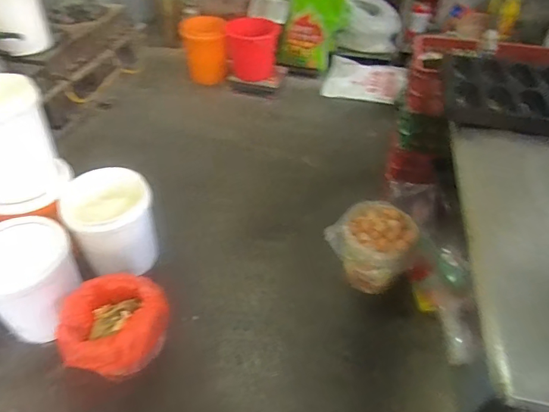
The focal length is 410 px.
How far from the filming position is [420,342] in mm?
1541

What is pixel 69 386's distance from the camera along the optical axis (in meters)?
1.344

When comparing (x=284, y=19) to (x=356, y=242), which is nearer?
(x=356, y=242)

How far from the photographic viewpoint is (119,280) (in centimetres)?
134.5

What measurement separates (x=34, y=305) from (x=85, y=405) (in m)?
0.361

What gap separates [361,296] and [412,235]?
335 millimetres

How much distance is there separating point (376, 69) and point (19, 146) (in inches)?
82.30

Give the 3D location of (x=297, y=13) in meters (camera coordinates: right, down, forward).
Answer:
(0.139, -1.168, 2.506)

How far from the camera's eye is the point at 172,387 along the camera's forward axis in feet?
4.252

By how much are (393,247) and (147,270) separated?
1.003 m

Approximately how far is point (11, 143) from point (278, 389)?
121.8cm

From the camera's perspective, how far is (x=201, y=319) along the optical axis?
1539 millimetres

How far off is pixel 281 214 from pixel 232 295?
27.45 inches

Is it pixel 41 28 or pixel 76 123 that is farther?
pixel 76 123

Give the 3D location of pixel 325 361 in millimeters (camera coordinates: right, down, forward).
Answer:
(173, 528, 1402)

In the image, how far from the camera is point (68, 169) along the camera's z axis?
1.632 m

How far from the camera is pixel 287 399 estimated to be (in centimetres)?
132.9

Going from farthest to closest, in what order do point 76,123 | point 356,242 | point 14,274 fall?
point 76,123 → point 356,242 → point 14,274

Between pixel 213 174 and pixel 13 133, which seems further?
pixel 213 174

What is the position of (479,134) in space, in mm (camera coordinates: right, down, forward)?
(636, -221, 1285)

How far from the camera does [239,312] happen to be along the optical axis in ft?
4.940

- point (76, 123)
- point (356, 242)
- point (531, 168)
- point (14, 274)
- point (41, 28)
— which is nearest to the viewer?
point (531, 168)

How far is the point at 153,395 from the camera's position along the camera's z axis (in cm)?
129.9
